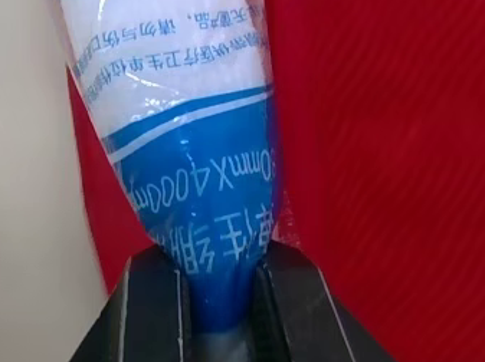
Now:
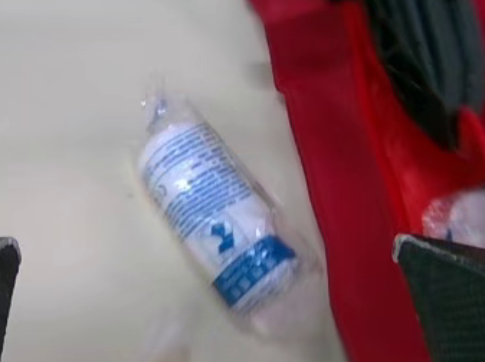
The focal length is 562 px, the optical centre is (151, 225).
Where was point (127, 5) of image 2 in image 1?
out of view
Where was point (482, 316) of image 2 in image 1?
on the gripper
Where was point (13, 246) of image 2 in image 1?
on the gripper
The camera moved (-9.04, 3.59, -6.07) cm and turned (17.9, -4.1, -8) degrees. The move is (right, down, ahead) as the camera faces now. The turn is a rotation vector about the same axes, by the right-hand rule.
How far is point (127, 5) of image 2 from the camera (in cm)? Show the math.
Same point in image 1: out of view, so can't triangulate
Depth ≈ 24.1 cm
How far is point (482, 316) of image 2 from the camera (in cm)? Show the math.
Same point in image 1: it moves with the camera, so can't triangulate
Depth ≈ 7.5 cm
